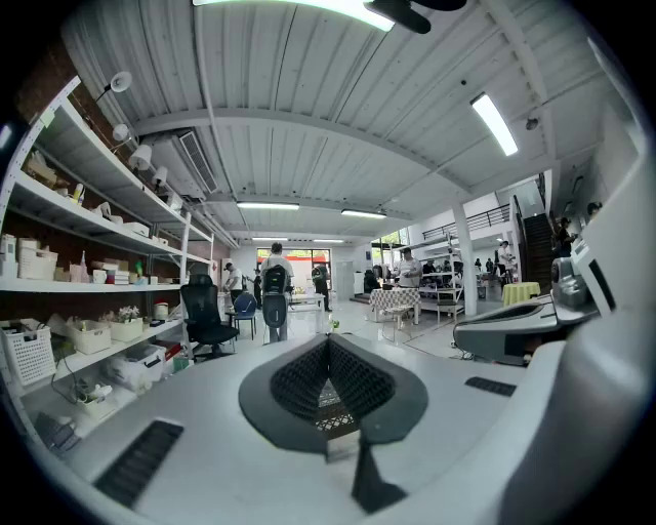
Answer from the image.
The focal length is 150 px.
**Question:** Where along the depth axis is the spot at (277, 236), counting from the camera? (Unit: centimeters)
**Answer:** Estimated at 489.6 centimeters.

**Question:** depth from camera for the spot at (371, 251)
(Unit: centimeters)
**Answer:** I'd estimate 552.3 centimeters.

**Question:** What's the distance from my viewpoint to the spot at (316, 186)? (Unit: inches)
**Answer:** About 113.6 inches.

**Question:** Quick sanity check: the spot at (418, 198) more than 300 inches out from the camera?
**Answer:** No.

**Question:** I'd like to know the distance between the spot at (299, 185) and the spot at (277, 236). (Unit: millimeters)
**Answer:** Roughly 2437 millimeters.

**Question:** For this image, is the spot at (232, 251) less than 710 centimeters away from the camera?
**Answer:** Yes.

